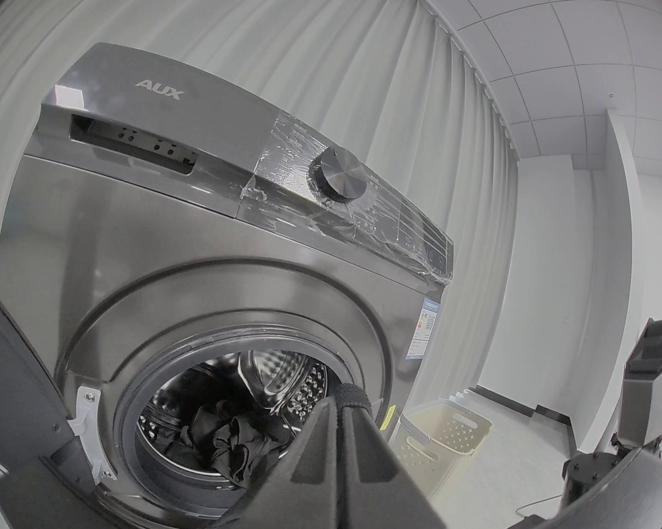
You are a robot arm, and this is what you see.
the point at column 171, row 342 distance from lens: 6.3in
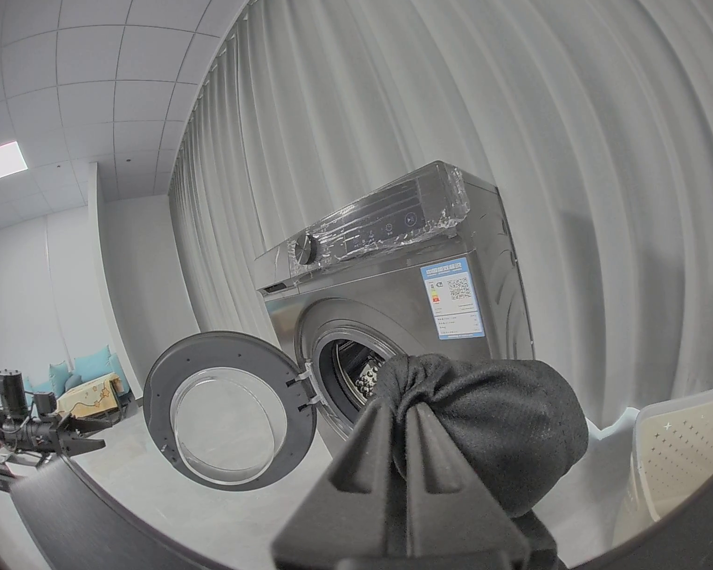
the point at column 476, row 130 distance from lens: 20.8in
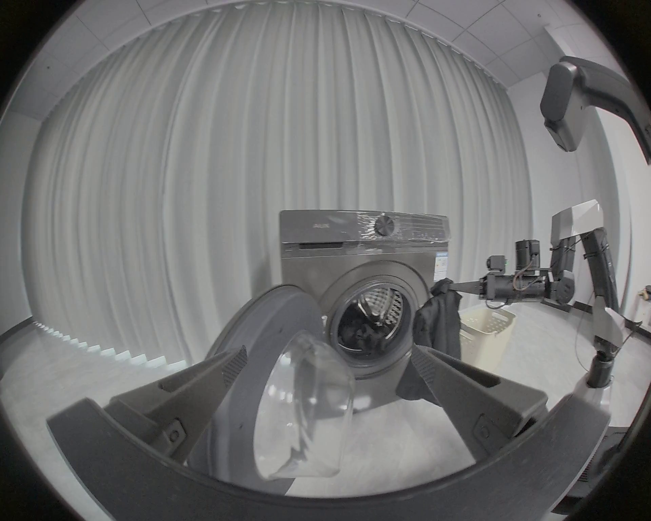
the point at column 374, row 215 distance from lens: 19.6in
